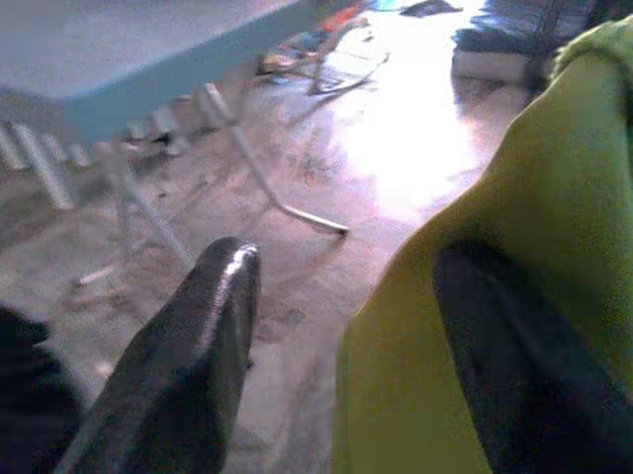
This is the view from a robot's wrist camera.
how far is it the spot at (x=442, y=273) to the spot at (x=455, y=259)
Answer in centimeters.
Approximately 0.6 centimeters
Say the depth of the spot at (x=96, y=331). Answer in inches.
Approximately 39.3 inches
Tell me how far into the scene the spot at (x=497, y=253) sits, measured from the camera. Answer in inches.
Approximately 3.4 inches
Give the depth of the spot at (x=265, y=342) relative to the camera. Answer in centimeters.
Approximately 97.6 centimeters
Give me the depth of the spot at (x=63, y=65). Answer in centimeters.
Approximately 39.7 centimeters
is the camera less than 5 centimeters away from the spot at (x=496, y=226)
No
